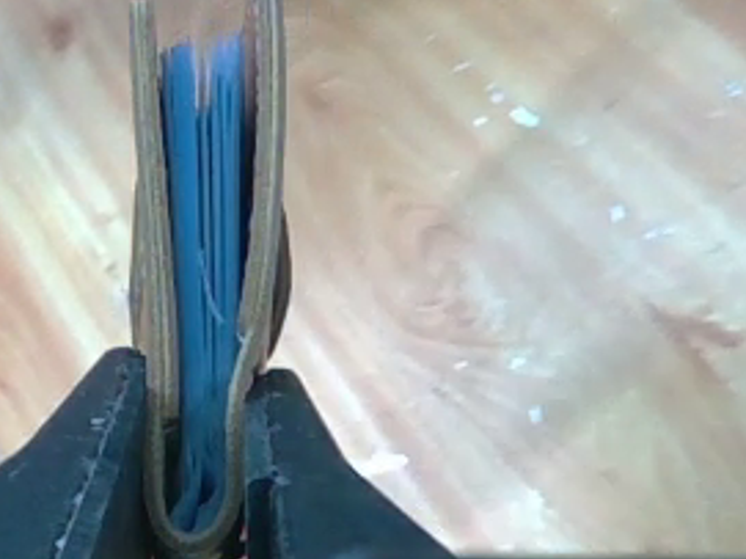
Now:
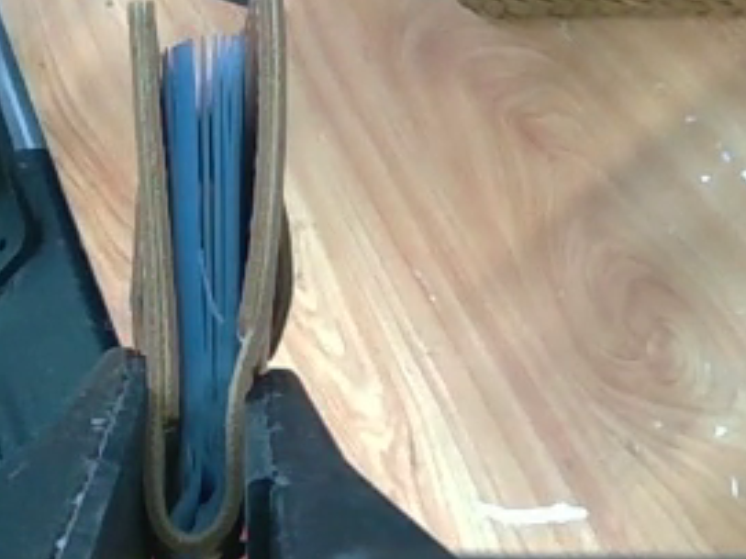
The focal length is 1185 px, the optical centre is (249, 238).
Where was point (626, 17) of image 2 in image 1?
out of view
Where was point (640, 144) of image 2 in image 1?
[417, 96]
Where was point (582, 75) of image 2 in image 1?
[359, 36]
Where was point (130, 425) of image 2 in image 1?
on the gripper
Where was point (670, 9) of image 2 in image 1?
out of view
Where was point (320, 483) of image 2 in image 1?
on the gripper
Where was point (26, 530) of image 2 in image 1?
on the gripper
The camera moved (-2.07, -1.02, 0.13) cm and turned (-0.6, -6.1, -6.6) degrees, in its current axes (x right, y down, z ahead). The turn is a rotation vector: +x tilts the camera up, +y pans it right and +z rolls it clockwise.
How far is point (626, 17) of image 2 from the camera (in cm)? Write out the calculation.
Match in image 1: out of view, so can't triangulate
Depth ~ 33.7 cm
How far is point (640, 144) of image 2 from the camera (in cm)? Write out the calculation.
Match in image 1: (417, 96)
Lens distortion: small
Corrected for the turn = (417, 96) rotated by (0.6, 6.1, 6.6) degrees = (565, 108)
Parallax in x = 565 - 640 = -75 px
Pixels from centre = 565 - 249 = 316 px
Depth = (focal length * move right - pixels from centre * move ahead) / parallax = (1185 * (-2.07) - 316 * 0.13) / (-75) = (-2452.95 - 41.08) / (-75) = -2494.03 / (-75) = 33.3 cm
